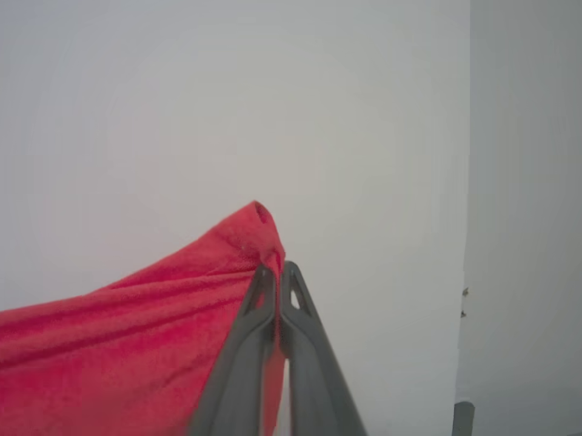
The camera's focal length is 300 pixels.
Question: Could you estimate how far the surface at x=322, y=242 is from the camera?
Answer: Looks like 0.337 meters.

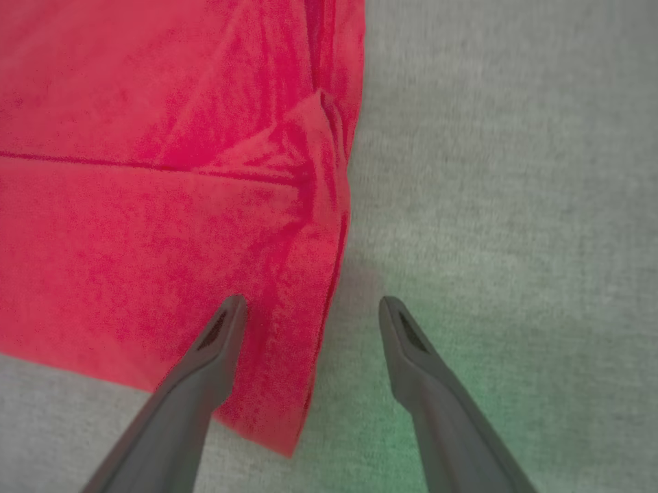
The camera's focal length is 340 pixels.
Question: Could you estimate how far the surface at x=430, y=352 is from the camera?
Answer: Looks like 0.084 meters.

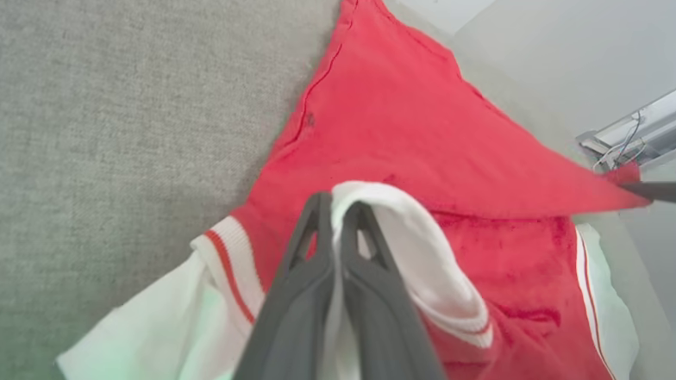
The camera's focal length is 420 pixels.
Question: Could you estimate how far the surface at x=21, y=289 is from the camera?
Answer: Looks like 0.115 meters.

